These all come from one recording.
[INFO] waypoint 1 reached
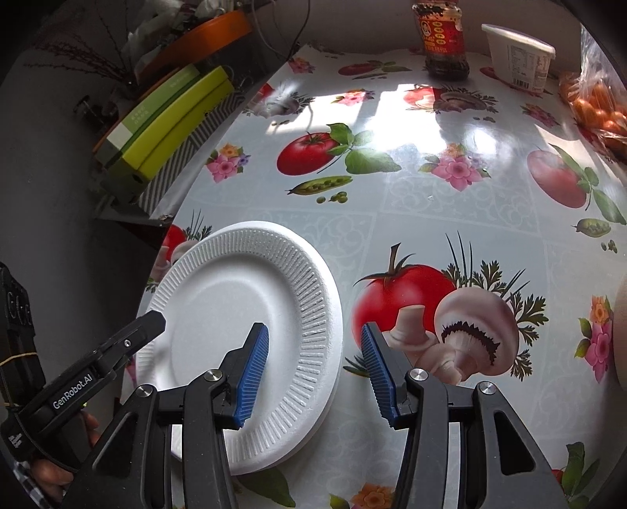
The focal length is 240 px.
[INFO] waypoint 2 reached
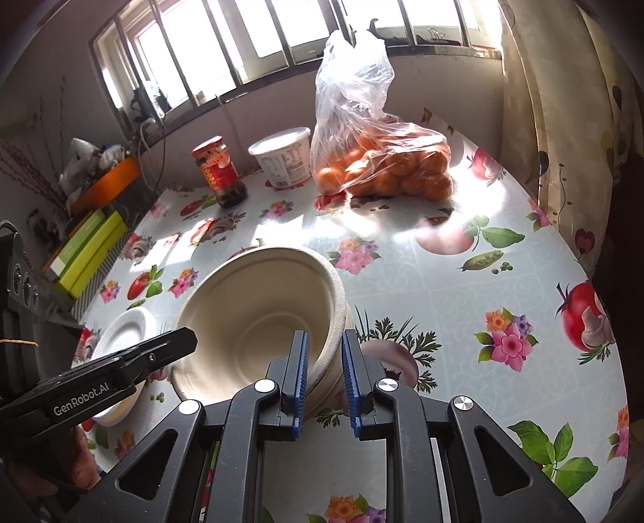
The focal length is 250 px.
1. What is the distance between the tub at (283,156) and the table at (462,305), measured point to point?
roughly 34.9 cm
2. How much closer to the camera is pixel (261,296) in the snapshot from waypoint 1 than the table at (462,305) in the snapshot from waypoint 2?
3.0 cm
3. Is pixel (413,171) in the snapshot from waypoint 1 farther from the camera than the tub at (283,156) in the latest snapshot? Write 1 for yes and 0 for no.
0
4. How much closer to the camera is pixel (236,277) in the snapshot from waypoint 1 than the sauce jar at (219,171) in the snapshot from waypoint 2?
22.9 cm
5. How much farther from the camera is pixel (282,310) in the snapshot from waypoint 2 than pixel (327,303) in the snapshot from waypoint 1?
6.7 cm
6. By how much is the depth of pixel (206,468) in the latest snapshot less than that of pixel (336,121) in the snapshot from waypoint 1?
17.9 cm
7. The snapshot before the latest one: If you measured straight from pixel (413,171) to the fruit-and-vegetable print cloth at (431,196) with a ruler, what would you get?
roughly 2.9 cm
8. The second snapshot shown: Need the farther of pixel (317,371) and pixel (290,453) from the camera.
pixel (290,453)
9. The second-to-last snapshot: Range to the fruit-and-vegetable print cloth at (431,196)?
roughly 15.2 cm
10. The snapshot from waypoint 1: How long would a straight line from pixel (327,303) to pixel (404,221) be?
roughly 7.8 cm
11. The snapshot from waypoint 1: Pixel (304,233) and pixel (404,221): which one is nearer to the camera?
pixel (404,221)
